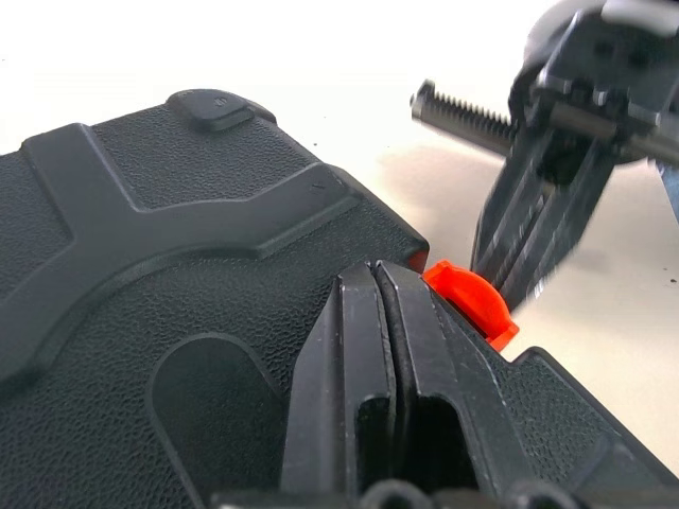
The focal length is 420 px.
depth check: point (x=169, y=180) vs the latch at (x=473, y=305), which is farther Answer: point (x=169, y=180)
depth check: point (x=106, y=381) vs point (x=442, y=199), which is farther Answer: point (x=442, y=199)
depth check: point (x=614, y=73) vs point (x=245, y=451), which is farther Answer: point (x=614, y=73)
What's the 3D distance point (x=106, y=381) to point (x=614, y=73)? Answer: 15.3 centimeters
please estimate depth for point (x=665, y=147) Answer: 12.1 centimeters
Point (x=177, y=173) — depth? Answer: 13.3 centimeters
